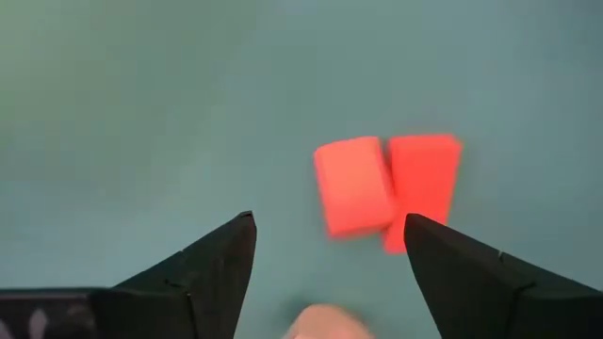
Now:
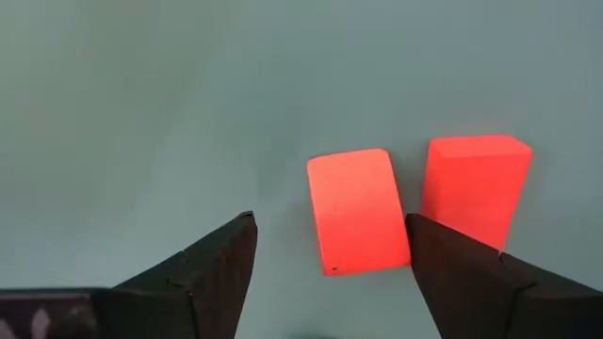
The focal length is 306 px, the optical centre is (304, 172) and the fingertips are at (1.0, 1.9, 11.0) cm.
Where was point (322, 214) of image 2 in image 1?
[328, 193]
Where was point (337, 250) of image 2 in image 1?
[341, 224]
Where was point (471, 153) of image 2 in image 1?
[421, 144]
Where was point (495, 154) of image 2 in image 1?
[436, 146]
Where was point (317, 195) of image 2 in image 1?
[325, 177]
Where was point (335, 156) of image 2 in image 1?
[340, 143]
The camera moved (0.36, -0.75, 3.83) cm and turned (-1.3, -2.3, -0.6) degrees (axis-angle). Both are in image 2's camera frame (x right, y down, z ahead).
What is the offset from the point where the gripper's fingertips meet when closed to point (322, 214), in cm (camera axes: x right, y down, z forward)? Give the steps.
Match in image 1: (328, 193)
Lens distortion: small
Without the rotation = (328, 193) rotated by (1.3, 2.3, 0.6) degrees = (340, 186)
Disparity in y = 186 - 214 = -28 px
Pixels from centre = 186 - 172 = 14 px
Depth = (focal length * move down - pixels from centre * move ahead) / disparity = (306 * (-0.75) - 14 * 3.83) / (-28) = (-229.5 - 53.62) / (-28) = -283.12 / (-28) = 10.1 cm
Right of the camera = (x - centre x) * depth / focal length = (322 - 304) * 10.1 / 306 = 0.6 cm
Down from the camera = (y - centre y) * depth / focal length = (214 - 172) * 10.1 / 306 = 1.4 cm
From the fingertips = (right, down, depth) - fingertips = (0.6, 1.4, 10.1) - (1.0, 1.9, 11.0) = (-0.4, -0.5, -0.9) cm
Between the fingers? yes
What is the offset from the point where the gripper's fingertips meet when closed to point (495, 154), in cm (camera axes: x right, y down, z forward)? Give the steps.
Match in image 1: (436, 146)
Lens distortion: small
Without the rotation = (436, 146) rotated by (1.3, 2.3, 0.6) degrees = (451, 140)
Disparity in x = 451 - 495 = -44 px
Pixels from centre = 451 - 304 = 147 px
Depth = (focal length * move right - pixels from centre * move ahead) / disparity = (306 * 0.36 - 147 * 3.83) / (-44) = (110.16 - 563.01) / (-44) = -452.85 / (-44) = 10.3 cm
Right of the camera = (x - centre x) * depth / focal length = (495 - 304) * 10.3 / 306 = 6.4 cm
Down from the camera = (y - centre y) * depth / focal length = (154 - 172) * 10.3 / 306 = -0.6 cm
From the fingertips = (right, down, depth) - fingertips = (6.4, -0.6, 10.3) - (1.0, 1.9, 11.0) = (5.4, -2.5, -0.7) cm
Between the fingers? no
